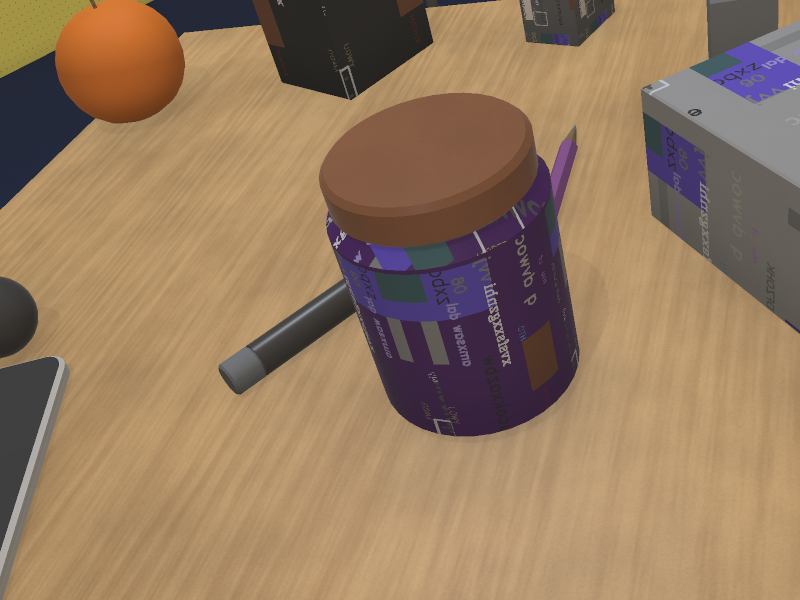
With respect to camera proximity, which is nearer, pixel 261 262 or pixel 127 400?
pixel 127 400

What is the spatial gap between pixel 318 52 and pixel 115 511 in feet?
1.038

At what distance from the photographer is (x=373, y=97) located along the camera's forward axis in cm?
55.4

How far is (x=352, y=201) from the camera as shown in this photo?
0.273 meters

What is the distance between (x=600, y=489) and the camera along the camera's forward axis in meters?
0.297

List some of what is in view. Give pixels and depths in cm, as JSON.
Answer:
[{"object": "jar", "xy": [454, 261], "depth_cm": 27.1}]

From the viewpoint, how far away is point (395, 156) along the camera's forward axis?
0.287 metres

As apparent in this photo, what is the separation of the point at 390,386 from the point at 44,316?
22.2cm

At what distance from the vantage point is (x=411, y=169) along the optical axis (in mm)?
279

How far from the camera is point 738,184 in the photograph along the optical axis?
322 millimetres

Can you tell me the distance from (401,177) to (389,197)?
1.0 centimetres

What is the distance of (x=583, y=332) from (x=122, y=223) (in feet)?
0.932

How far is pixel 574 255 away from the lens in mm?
392

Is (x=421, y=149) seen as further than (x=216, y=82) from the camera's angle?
No

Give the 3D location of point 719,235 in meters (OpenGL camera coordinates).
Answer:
(0.124, 0.025, -0.350)

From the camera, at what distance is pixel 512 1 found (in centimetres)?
61.2

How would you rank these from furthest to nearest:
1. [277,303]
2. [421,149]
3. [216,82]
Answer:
[216,82]
[277,303]
[421,149]

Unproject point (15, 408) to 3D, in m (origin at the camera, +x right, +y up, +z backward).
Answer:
(-0.168, -0.047, -0.394)
